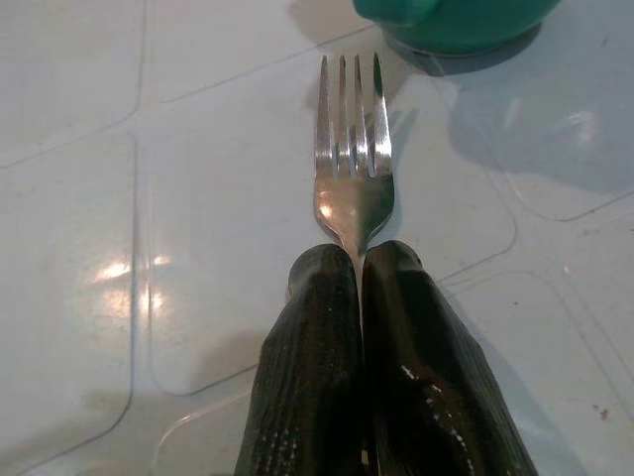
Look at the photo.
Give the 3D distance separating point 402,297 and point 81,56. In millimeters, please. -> 171 millimeters
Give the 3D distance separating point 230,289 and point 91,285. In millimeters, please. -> 41 millimeters
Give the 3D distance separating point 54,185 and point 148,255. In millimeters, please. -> 47 millimeters
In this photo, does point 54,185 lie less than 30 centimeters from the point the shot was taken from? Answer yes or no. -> yes
